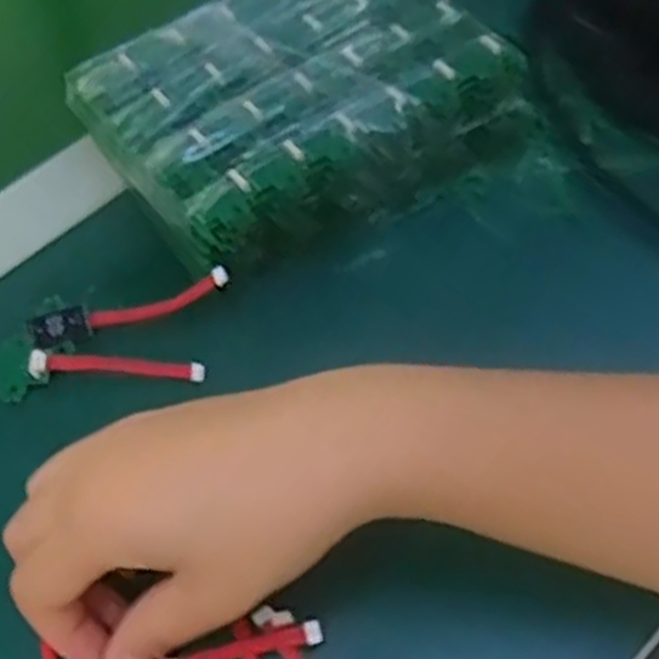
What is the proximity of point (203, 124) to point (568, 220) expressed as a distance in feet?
0.557

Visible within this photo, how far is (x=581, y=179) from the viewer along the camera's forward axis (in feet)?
1.503

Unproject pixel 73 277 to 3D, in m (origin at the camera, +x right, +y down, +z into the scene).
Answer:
(-0.115, -0.023, 0.422)

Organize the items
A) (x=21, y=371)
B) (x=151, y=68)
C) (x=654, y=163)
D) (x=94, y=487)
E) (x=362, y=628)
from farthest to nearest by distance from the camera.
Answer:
(x=654, y=163) → (x=151, y=68) → (x=21, y=371) → (x=362, y=628) → (x=94, y=487)

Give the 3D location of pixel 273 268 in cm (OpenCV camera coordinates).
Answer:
(-2.5, -2.7, 42.1)

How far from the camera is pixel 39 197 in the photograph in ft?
1.435

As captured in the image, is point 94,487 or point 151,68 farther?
point 151,68

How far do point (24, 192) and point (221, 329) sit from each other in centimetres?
12.0

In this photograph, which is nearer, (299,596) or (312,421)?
(312,421)

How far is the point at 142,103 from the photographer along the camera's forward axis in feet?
1.395

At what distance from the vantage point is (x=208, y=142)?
1.349 feet

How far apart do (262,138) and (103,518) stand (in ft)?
0.627

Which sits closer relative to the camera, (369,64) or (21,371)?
(21,371)

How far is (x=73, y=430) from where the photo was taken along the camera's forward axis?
1.259 feet

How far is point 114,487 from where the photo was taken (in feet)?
0.970

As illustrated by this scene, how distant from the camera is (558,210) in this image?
44.5 centimetres

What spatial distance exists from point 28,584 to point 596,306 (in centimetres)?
27.8

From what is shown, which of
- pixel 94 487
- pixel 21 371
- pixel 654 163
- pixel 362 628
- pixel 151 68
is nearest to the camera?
pixel 94 487

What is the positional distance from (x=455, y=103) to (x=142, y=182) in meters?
0.144

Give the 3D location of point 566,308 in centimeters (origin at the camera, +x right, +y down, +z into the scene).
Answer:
(11.0, -1.0, 45.3)

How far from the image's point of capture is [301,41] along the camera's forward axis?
44.6 cm

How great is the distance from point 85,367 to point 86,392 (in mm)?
12

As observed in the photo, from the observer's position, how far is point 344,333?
17.17 inches
